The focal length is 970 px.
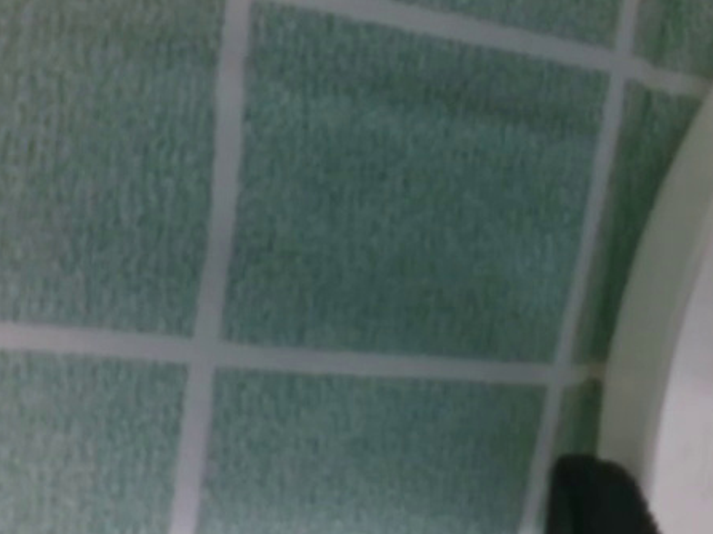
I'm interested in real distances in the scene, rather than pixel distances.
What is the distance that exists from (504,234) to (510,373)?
0.018 m

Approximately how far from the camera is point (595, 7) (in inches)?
4.63

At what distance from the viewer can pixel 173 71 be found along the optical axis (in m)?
0.101

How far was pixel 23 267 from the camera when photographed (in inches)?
3.91

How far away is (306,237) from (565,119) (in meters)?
0.036

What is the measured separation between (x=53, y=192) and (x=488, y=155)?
0.163 ft

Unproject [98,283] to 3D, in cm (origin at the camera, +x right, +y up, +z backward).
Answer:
(-2.7, -0.2, -10.2)

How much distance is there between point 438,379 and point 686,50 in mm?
53

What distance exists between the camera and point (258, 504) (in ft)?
0.369

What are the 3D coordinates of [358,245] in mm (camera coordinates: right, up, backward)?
(0, 2, -112)

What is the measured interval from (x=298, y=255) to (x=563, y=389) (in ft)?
0.135

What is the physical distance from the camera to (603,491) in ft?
0.327

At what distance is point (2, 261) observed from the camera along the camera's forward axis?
0.099 meters

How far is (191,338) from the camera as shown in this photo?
0.107 metres

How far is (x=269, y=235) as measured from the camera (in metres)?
0.108

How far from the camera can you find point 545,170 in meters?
0.119

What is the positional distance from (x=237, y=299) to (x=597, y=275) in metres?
0.048

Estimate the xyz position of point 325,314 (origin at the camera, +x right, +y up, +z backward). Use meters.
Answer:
(-0.004, -0.005, -0.112)
